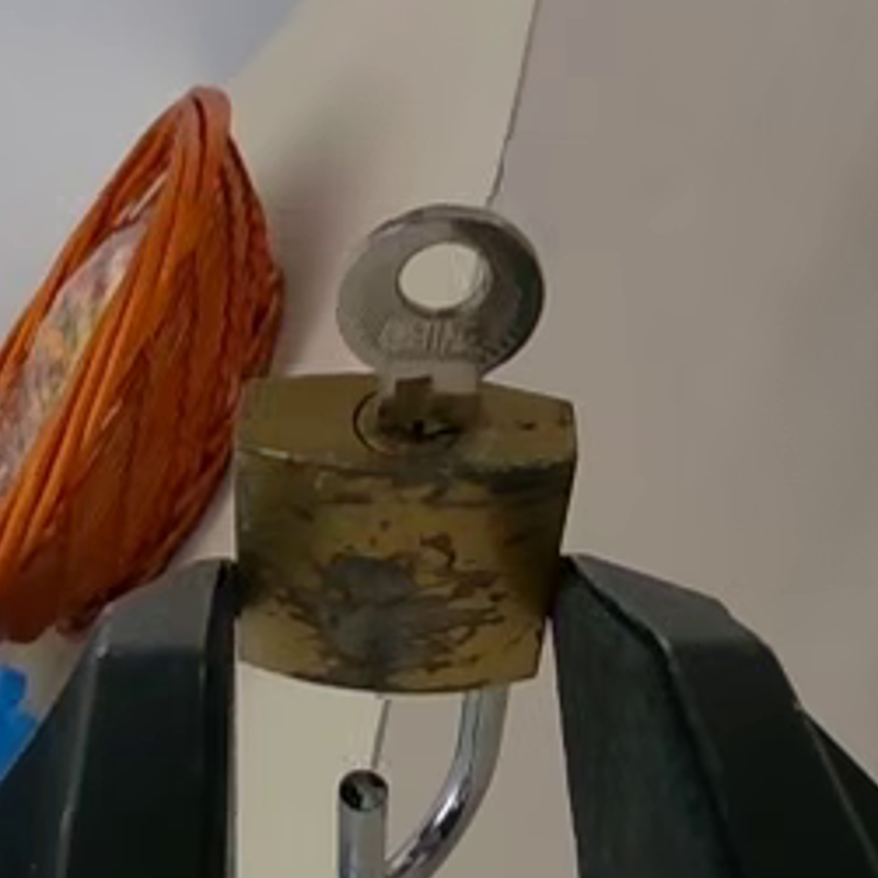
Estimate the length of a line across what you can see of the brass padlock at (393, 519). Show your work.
True size: about 3.6 cm
Edge pixels: (359, 691), (455, 208)
Apparent size = sqrt((455 - 359)^2 + (691 - 208)^2) = 492 px
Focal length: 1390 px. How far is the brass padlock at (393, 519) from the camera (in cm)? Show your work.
Depth = focal length * true size / apparent size = 1390 * 3.6 / 492 = 10.2 cm
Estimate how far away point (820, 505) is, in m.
0.230
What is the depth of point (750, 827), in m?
0.067
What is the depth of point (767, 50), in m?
0.315
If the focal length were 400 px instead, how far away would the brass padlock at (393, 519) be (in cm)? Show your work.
Depth = focal length * true size / apparent size = 400 * 3.6 / 492 = 2.9 cm
